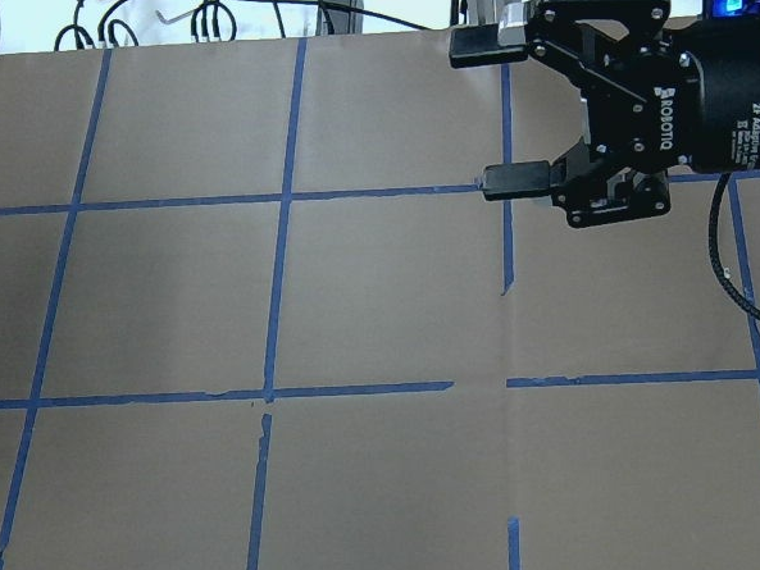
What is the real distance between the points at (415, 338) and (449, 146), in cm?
24.5
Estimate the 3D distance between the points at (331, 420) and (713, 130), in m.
0.542
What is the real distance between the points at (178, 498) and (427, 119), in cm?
50.6
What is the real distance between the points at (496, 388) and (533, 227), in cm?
19.3
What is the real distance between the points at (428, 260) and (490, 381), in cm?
15.7
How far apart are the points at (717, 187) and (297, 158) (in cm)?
46.7
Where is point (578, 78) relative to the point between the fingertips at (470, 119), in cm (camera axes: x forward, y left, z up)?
-4.7, -5.2, 0.5
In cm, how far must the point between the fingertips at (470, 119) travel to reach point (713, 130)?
12.7
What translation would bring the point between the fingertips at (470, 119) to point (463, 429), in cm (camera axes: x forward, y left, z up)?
39.2, 1.6, -17.8
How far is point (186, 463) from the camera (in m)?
0.867
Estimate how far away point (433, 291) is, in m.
0.935
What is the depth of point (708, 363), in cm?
87.8
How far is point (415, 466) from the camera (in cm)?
85.6
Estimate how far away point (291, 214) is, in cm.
98.3
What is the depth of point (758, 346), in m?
0.888
